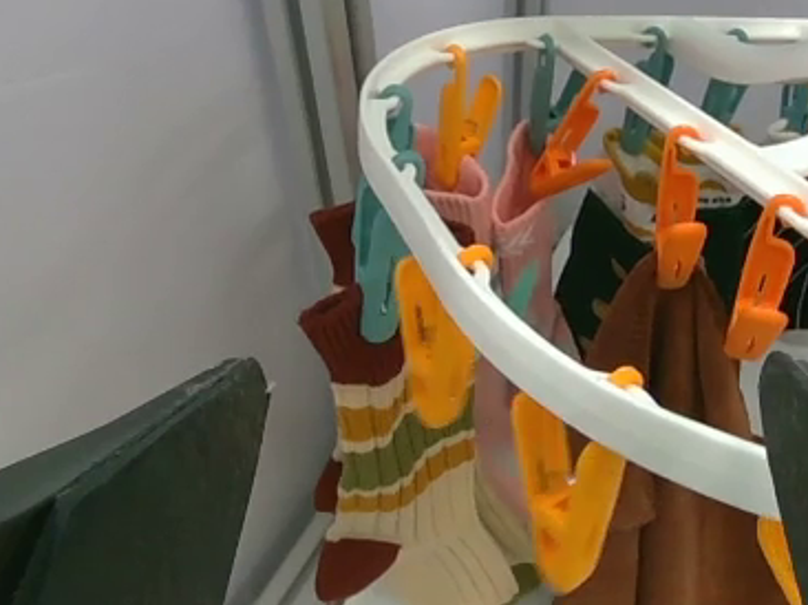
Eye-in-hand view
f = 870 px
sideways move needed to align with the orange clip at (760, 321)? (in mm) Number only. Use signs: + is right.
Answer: 85
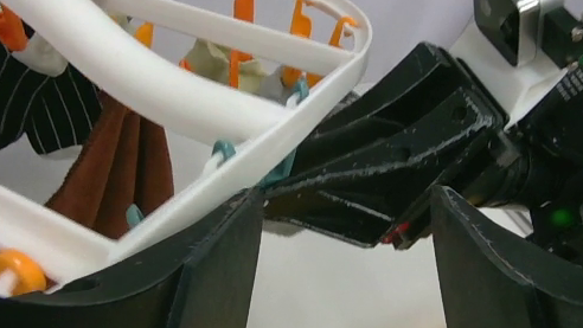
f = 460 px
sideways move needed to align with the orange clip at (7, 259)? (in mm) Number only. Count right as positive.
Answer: -93
